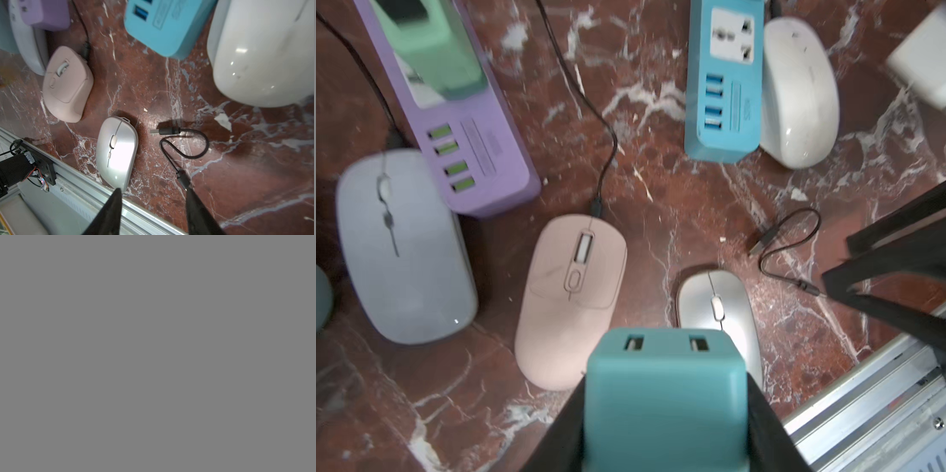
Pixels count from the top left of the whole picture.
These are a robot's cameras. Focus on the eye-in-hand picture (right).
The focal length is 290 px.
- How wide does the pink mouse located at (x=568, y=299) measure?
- Approximately 55 mm.
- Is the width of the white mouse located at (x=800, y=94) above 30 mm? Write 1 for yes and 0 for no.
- 1
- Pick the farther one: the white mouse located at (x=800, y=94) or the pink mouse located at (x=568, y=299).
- The white mouse.
